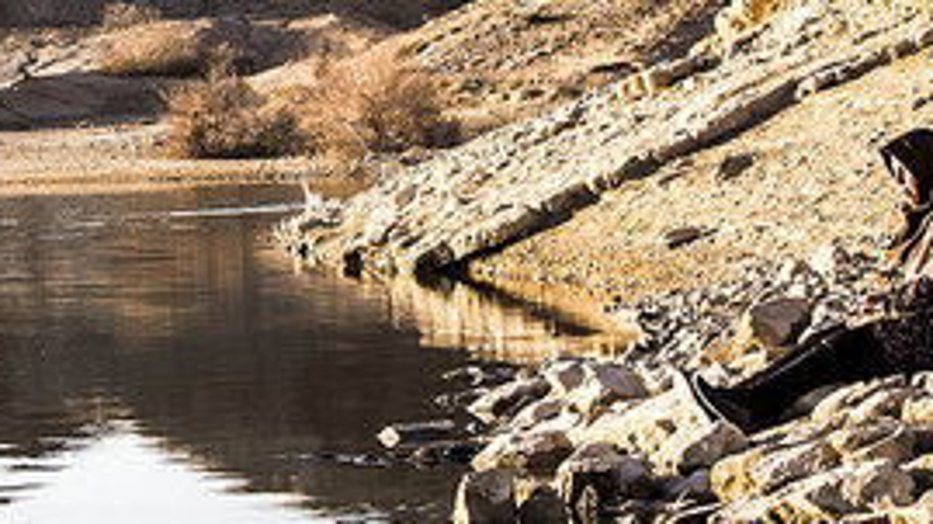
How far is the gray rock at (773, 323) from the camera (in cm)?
1223.0
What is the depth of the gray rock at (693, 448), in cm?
1060.9
